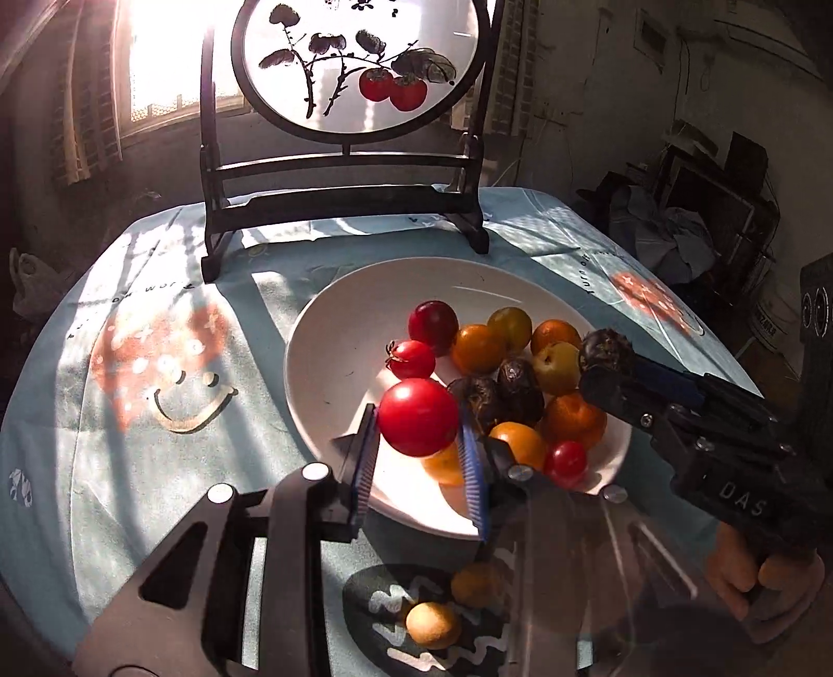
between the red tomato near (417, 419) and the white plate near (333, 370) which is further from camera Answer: The white plate
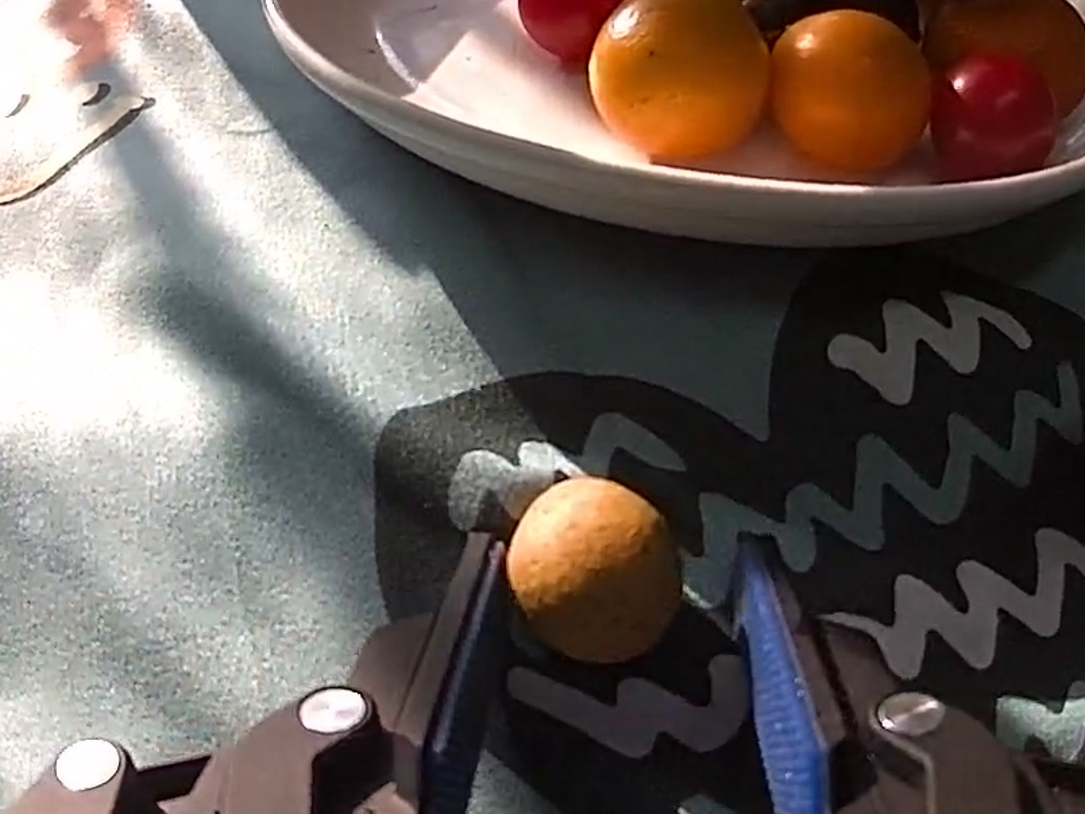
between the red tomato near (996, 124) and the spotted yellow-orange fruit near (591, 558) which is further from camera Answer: The red tomato
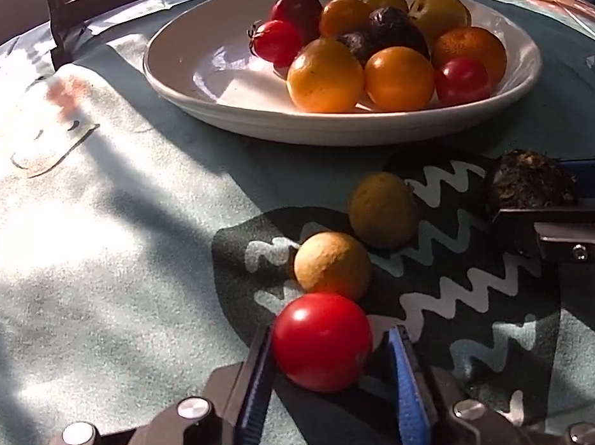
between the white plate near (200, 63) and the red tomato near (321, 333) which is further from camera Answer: The white plate
